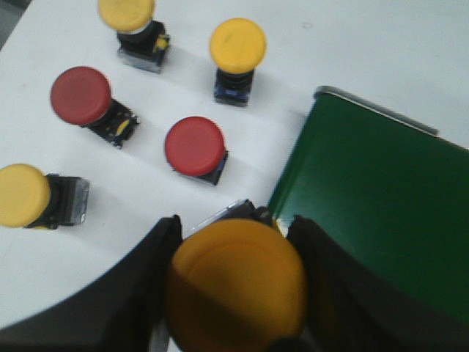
To push the red button at (80,93) off the farther of the photo's left and right edges, which side of it do I poke, left or right?
left
Turn this picture upside down. Is the yellow button at (238,43) then on the left or right of the red button at (80,93)?
left
